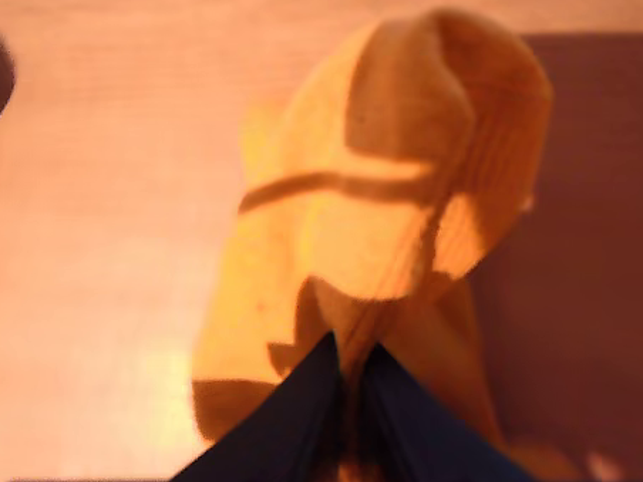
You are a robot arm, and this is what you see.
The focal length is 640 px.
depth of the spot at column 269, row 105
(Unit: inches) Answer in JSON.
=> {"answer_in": 8.9}
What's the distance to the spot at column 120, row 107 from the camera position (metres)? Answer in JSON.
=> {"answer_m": 0.233}
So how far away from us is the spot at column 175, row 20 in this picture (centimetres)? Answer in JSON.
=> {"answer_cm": 23.4}
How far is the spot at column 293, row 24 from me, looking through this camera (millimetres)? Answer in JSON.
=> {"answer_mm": 230}
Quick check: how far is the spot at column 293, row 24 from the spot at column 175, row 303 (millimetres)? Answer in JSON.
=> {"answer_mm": 108}
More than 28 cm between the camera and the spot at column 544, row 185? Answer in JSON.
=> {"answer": false}
